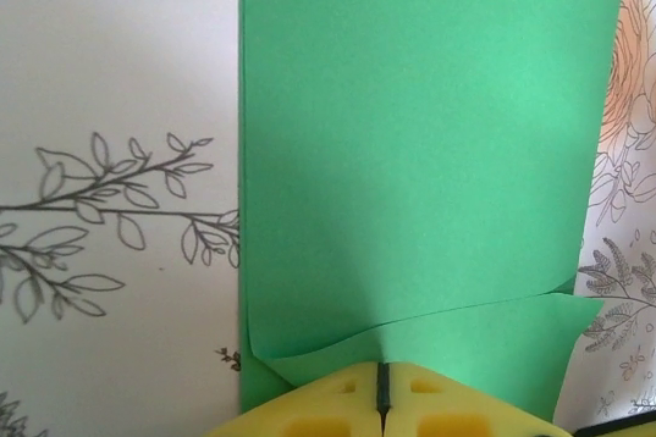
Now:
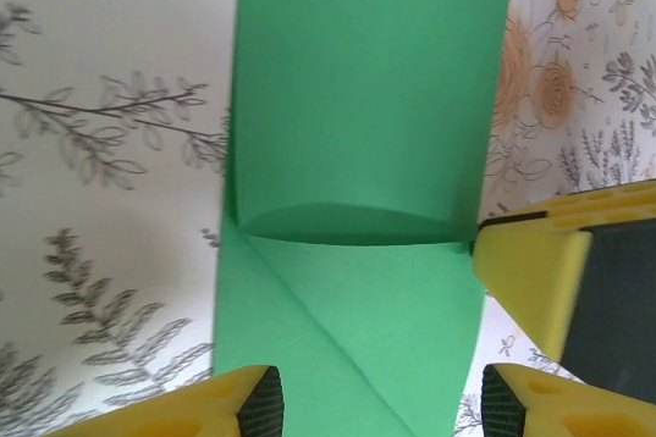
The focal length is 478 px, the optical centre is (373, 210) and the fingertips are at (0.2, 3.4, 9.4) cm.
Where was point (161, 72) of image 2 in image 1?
[138, 129]
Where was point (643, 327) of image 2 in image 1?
out of view
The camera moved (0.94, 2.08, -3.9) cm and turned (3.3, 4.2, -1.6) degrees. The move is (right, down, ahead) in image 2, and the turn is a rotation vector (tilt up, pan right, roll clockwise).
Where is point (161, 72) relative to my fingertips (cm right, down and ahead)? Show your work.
In image 1: (138, 129)
Lens distortion: small
Corrected for the turn = (138, 129) rotated by (-3.3, -4.2, 1.6) degrees = (97, 147)
Shift in y = 147 − 72 = 75 px
Pixels from centre = 147 − 210 = -63 px
Depth = (focal length × move down − pixels from centre × move ahead) ÷ shift = (478 × 2.08 − (-63) × (-3.9)) ÷ 75 = (994.24 − 245.7) ÷ 75 = 748.54 ÷ 75 = 10.0 cm
Right of the camera = (x − centre x) × depth ÷ focal length = (161 − 373) × 10.0 ÷ 478 = -4.4 cm
Down from the camera = (y − centre y) × depth ÷ focal length = (72 − 210) × 10.0 ÷ 478 = -2.9 cm
Offset = (right, down, depth) − fingertips = (-4.4, -2.9, 10.0) − (0.2, 3.4, 9.4) = (-4.6, -6.3, 0.6) cm
Would closing now pinch that exact spot? no
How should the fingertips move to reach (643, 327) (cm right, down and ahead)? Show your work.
In image 1: out of view, so can't triangulate
Depth ≈ 11.4 cm
Right of the camera = (x − centre x) × depth ÷ focal length = (643 − 373) × 11.4 ÷ 478 = 6.4 cm
Down from the camera = (y − centre y) × depth ÷ focal length = (327 − 210) × 11.4 ÷ 478 = 2.8 cm
Offset = (right, down, depth) − fingertips = (6.4, 2.8, 11.4) − (0.2, 3.4, 9.4) = (6.2, -0.6, 2.0) cm
Would closing now pinch that exact spot? no
